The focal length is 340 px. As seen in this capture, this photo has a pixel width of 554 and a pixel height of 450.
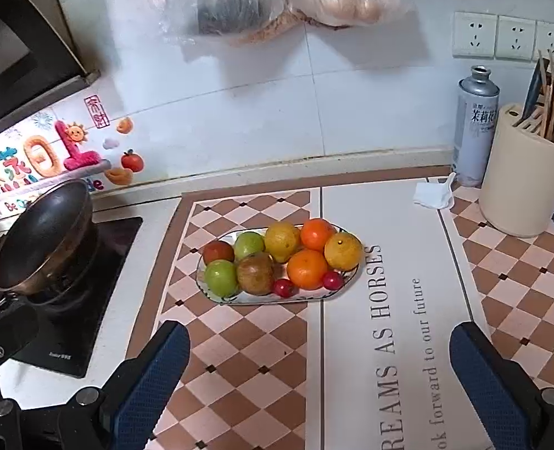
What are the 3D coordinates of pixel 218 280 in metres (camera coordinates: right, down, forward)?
(-0.090, 0.084, 0.511)

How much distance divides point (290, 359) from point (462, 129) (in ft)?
1.637

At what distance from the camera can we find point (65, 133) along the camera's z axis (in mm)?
684

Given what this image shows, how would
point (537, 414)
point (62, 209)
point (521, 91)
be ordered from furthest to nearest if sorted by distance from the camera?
point (62, 209), point (521, 91), point (537, 414)

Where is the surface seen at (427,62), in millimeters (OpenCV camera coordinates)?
(265, -299, 523)

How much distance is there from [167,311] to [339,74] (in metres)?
0.520

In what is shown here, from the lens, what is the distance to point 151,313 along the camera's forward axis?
56.5 cm

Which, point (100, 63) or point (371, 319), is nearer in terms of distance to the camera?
point (371, 319)

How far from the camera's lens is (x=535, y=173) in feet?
1.325

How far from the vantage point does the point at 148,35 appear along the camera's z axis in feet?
1.721

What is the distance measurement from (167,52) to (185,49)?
38 mm

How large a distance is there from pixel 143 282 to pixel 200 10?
0.489 meters

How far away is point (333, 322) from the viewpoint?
1.576 feet

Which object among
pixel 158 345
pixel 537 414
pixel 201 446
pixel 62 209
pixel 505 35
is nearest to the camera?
pixel 537 414

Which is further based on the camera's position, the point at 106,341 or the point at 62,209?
the point at 62,209

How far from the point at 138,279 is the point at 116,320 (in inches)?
3.74

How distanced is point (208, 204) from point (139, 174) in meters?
0.200

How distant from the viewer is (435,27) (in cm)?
47.0

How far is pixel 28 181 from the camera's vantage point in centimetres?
79.9

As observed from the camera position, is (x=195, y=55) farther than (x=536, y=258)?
Yes

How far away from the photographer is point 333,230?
0.543 meters

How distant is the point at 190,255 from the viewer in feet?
2.116

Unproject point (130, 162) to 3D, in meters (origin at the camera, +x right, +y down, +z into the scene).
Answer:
(-0.349, -0.148, 0.745)
